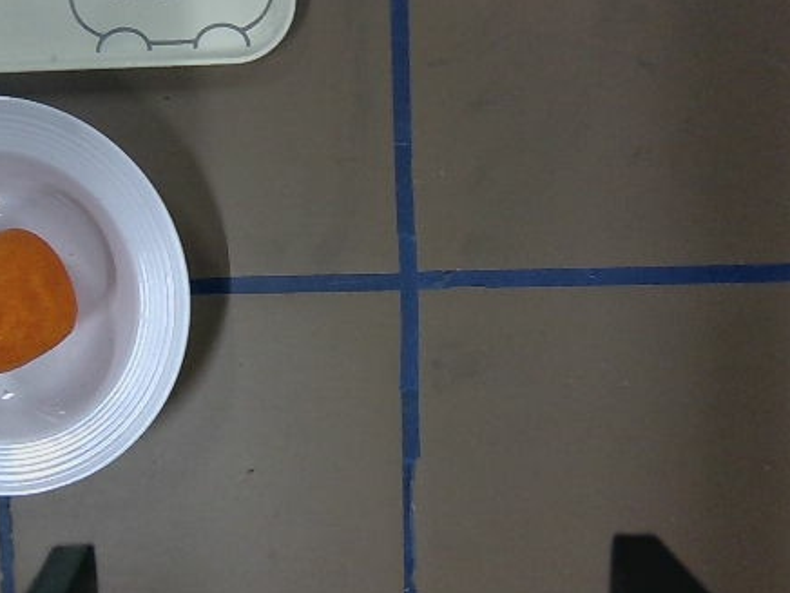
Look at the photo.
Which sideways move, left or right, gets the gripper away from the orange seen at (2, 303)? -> right
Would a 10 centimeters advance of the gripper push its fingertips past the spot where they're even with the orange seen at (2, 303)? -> no
